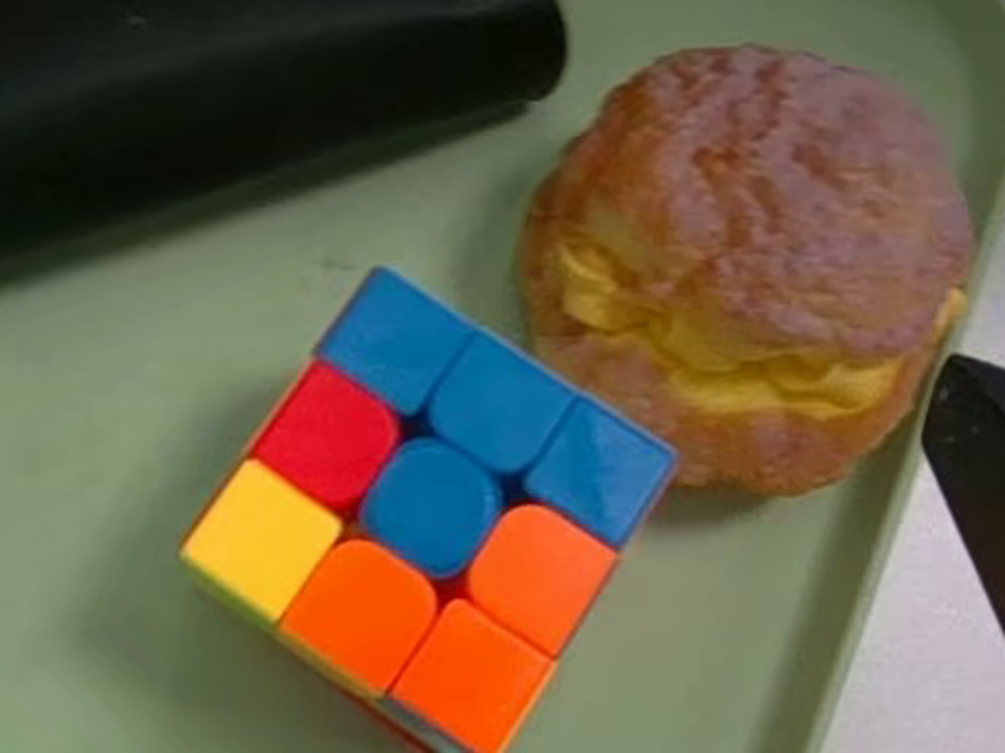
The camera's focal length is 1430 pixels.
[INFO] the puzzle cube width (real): 2.2 inches
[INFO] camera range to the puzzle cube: 8.4 inches
